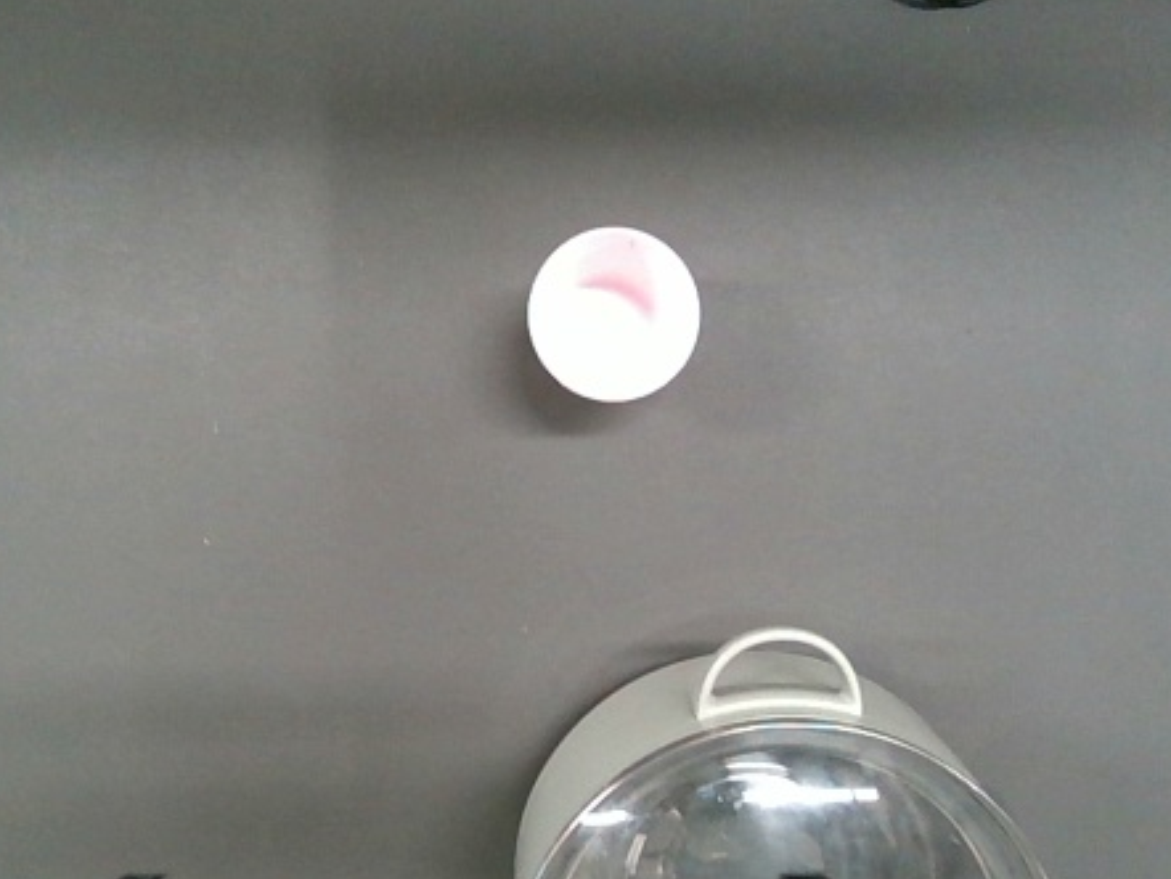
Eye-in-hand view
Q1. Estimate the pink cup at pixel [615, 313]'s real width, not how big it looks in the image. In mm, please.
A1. 85 millimeters

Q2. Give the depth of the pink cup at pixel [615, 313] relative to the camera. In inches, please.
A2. 21.2 inches

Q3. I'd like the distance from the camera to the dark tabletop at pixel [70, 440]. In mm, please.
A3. 560 millimeters

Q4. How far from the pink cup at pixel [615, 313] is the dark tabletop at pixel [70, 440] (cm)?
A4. 30.4 centimeters

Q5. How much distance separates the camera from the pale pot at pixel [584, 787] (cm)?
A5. 47.0 centimeters

